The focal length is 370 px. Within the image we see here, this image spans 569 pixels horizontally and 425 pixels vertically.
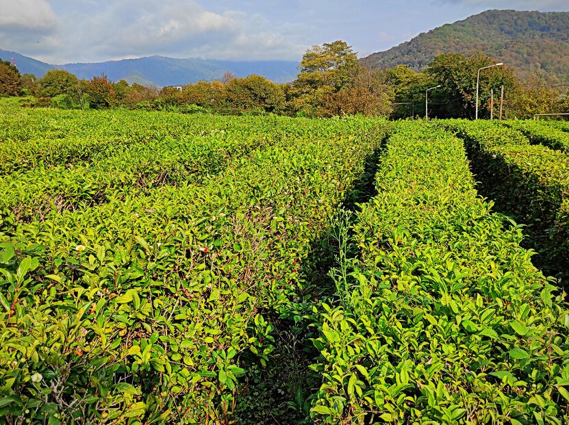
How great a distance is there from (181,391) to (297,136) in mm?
8995

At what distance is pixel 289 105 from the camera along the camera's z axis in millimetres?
54532

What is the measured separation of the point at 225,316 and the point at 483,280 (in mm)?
1873

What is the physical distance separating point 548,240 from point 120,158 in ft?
22.2

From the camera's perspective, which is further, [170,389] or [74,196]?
[74,196]

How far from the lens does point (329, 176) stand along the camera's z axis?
231 inches

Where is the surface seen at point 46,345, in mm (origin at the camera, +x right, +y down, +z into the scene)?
(-1080, 601, 1703)

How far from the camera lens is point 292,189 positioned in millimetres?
4954

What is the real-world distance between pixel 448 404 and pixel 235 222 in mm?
2405

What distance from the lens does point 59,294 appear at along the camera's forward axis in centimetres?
230

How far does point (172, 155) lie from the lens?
267 inches

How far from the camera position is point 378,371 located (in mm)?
1707

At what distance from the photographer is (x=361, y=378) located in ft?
5.90

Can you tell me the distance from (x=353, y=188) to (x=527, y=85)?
7159cm

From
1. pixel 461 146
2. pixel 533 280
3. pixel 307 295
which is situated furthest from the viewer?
pixel 461 146

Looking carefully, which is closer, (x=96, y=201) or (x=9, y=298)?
(x=9, y=298)

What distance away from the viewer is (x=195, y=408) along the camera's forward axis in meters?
2.65

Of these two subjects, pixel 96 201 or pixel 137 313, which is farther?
pixel 96 201

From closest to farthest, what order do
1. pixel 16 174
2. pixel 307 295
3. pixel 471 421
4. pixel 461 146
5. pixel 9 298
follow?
pixel 471 421, pixel 9 298, pixel 307 295, pixel 16 174, pixel 461 146

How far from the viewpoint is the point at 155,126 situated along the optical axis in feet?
46.2

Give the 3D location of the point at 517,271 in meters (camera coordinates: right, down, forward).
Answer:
(1.58, 0.40, 2.53)

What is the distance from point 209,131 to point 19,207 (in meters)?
9.16

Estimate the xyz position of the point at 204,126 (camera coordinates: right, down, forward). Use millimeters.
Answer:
(-3390, -3673, 15566)
